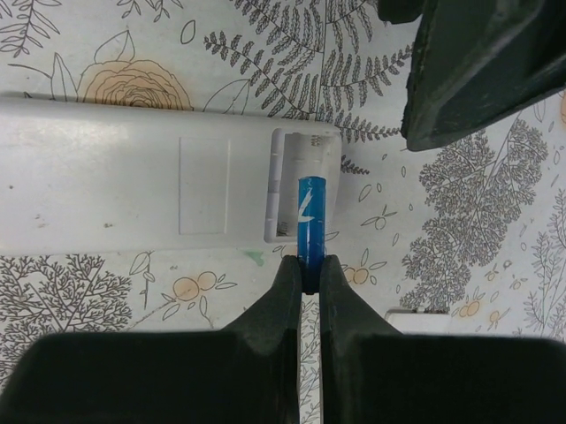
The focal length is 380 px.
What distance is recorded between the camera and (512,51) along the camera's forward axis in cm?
7.1

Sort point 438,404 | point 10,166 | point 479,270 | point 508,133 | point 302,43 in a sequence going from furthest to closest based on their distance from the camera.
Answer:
point 479,270, point 508,133, point 302,43, point 10,166, point 438,404

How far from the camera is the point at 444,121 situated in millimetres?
93

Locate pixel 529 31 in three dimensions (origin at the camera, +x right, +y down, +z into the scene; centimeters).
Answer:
(4.5, -3.3, 6.7)

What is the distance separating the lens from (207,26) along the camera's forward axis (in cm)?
14.7

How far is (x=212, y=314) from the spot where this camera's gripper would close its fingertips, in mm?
68

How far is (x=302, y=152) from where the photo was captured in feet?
0.52

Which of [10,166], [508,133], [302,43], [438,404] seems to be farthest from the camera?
[508,133]

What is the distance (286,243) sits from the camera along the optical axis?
0.563 feet

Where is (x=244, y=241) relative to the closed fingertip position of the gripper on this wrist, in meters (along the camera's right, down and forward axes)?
(-0.027, -0.008, 0.013)

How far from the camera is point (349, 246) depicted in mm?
199

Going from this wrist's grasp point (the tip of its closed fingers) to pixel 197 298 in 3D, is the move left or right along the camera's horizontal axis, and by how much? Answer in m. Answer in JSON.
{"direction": "left", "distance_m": 0.051}

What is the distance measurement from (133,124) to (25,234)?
0.05 metres

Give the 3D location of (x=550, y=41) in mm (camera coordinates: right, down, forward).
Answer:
(51, -33, 69)

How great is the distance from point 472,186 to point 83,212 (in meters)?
0.19

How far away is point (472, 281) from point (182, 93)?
202mm

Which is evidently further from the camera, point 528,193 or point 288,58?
point 528,193

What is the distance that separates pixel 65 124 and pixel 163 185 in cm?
3.6

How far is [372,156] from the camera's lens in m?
0.18

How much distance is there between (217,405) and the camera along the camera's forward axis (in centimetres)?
3.0

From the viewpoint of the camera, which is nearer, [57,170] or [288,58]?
[57,170]

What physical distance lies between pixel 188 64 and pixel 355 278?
0.435 ft

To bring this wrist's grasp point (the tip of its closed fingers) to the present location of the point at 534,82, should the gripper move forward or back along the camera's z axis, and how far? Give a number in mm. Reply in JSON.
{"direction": "back", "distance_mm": 68}

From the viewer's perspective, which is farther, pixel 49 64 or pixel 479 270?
pixel 479 270

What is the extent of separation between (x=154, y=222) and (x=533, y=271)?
9.72 inches

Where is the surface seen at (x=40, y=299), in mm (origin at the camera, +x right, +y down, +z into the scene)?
(-99, 36, 164)

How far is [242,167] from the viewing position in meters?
0.15
